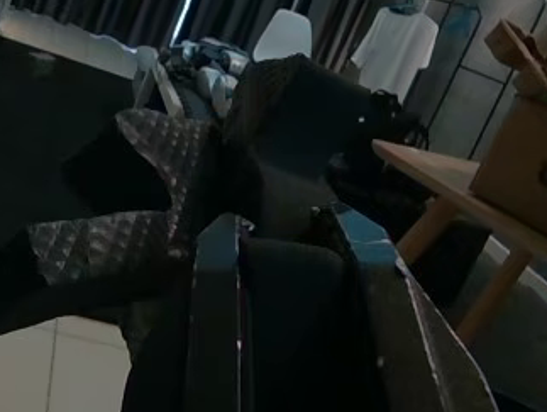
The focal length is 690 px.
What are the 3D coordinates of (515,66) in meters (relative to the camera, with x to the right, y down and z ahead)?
(0.431, -0.251, 1.266)

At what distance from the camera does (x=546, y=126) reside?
1194 millimetres

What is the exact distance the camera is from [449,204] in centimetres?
136.5

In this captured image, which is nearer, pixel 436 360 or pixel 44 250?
pixel 436 360

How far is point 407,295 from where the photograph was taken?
9.0cm

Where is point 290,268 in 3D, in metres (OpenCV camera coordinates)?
(0.002, 0.008, 0.092)

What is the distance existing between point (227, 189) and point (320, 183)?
0.023 m

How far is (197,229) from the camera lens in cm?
12.7

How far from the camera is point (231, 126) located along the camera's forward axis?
15.6 cm

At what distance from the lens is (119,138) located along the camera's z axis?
145mm

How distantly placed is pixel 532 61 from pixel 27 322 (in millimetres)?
1239

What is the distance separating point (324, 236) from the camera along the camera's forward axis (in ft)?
0.361

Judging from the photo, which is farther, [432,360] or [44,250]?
[44,250]

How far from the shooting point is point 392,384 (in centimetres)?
7.6

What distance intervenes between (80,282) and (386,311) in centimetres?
5.2

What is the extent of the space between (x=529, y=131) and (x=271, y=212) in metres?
1.186

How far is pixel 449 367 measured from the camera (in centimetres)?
8.1

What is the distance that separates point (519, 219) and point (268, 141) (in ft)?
3.874

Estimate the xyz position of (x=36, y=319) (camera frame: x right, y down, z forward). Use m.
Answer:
(-0.040, 0.019, 0.115)
